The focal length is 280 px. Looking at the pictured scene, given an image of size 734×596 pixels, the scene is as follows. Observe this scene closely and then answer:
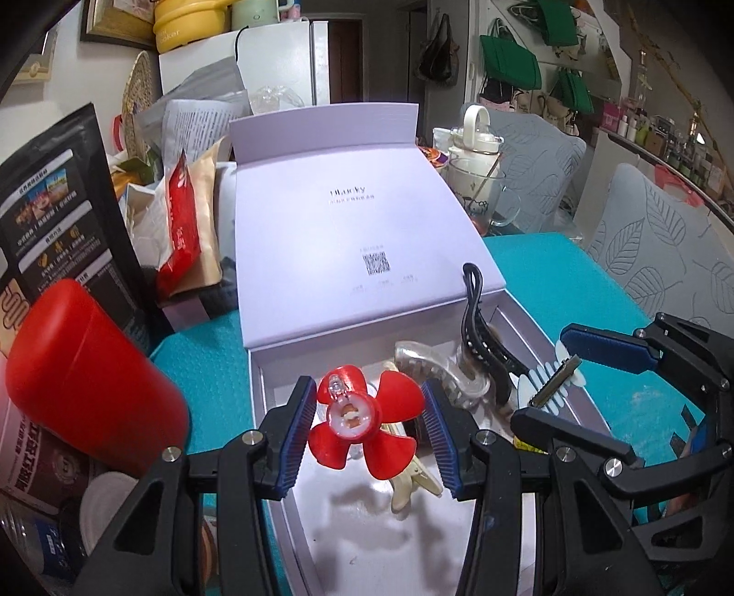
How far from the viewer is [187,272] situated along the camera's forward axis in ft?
0.73

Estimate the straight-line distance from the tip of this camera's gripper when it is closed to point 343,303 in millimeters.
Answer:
85

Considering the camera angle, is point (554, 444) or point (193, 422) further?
point (193, 422)

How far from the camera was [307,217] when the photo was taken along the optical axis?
237mm

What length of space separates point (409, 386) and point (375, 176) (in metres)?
0.23

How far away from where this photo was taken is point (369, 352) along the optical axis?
224 mm

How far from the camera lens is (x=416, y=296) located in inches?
8.37

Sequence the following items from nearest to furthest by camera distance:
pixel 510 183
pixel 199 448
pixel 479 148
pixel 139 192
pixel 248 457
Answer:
pixel 248 457, pixel 199 448, pixel 139 192, pixel 479 148, pixel 510 183

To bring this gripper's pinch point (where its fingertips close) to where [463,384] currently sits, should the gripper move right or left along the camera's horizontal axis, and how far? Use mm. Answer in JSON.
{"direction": "right", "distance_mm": 70}

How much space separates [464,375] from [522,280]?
0.628 feet

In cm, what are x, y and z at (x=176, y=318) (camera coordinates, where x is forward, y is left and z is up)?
(24.8, 19.8, -1.0)

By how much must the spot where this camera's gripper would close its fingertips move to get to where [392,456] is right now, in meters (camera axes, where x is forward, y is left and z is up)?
(-0.030, -0.011, -0.024)

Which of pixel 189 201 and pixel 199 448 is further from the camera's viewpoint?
pixel 189 201

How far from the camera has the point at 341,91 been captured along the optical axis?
9.198 feet

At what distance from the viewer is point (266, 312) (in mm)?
196

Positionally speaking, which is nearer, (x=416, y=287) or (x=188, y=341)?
(x=416, y=287)

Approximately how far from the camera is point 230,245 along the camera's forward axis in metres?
0.26

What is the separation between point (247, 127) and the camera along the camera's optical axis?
0.24 meters

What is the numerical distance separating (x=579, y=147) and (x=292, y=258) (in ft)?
2.20

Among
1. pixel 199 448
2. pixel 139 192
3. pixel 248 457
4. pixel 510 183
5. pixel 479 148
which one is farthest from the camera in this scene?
pixel 510 183

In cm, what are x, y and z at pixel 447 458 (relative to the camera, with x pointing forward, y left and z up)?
(7.6, -2.5, -4.6)

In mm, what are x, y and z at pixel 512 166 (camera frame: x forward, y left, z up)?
(613, -398, 388)

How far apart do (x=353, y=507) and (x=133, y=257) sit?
276mm

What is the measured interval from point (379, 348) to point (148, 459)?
209mm

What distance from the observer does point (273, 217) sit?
0.769 ft

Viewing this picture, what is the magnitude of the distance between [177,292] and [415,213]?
24.1 cm

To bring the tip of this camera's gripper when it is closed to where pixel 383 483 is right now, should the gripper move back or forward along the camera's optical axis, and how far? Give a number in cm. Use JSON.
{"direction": "forward", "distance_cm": 4.0}
